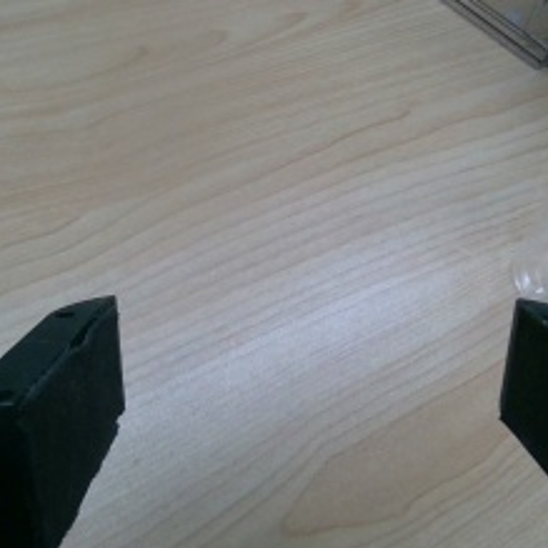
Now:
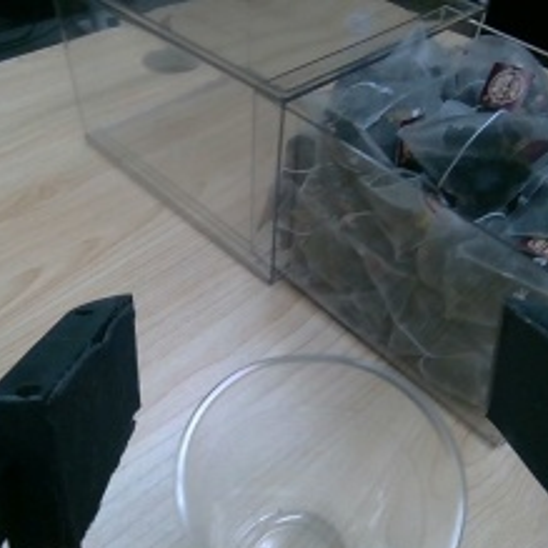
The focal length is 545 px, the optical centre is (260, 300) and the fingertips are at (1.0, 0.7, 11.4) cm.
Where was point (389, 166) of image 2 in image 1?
out of view
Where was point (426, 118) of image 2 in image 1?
out of view
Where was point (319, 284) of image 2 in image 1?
out of view
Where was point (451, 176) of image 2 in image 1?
out of view
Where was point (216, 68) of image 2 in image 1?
out of view
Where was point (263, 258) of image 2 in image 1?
[538, 41]
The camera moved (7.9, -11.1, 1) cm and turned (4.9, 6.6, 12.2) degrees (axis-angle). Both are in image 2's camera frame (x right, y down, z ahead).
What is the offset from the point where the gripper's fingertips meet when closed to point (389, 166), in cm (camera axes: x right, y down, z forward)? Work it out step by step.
Same point in image 1: out of view, so can't triangulate
Depth by eye ≈ 20.9 cm
Right of the camera = (x - centre x) · depth / focal length = (389 - 260) · 20.9 / 545 = 4.9 cm
Down from the camera = (y - centre y) · depth / focal length = (166 - 300) · 20.9 / 545 = -5.1 cm
From the fingertips = (right, down, depth) - fingertips = (4.9, -5.1, 20.9) - (1.0, 0.7, 11.4) = (3.9, -5.8, 9.5) cm
Is that point where the fingertips would close? no
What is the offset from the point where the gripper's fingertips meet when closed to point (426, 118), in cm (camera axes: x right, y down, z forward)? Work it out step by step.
Same point in image 1: out of view, so can't triangulate
Depth by eye ≈ 22.2 cm
Right of the camera = (x - centre x) · depth / focal length = (426 - 260) · 22.2 / 545 = 6.8 cm
Down from the camera = (y - centre y) · depth / focal length = (118 - 300) · 22.2 / 545 = -7.4 cm
From the fingertips = (right, down, depth) - fingertips = (6.8, -7.4, 22.2) - (1.0, 0.7, 11.4) = (5.8, -8.1, 10.8) cm
Is that point where the fingertips would close? no
